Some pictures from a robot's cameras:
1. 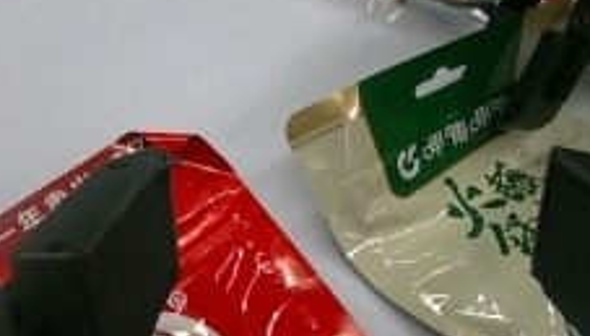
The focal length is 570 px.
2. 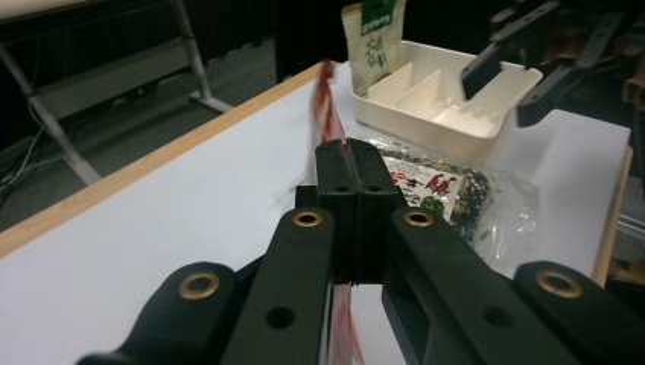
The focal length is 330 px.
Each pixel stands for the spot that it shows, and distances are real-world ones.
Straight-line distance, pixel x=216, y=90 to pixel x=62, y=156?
92.9 centimeters
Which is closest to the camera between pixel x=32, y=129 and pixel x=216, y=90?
Pixel x=32, y=129
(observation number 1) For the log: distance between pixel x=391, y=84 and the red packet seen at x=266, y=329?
10.1 centimeters
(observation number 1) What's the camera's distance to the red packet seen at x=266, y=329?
17.2 centimeters
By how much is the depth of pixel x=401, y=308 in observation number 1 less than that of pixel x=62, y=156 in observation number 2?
146.5 centimeters
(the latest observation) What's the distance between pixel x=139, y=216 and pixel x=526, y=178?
49.0 centimeters
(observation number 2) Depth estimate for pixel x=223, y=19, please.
240.8 centimeters
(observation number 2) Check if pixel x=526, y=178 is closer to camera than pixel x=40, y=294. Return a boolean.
False
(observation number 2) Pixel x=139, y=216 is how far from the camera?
40.3 centimeters
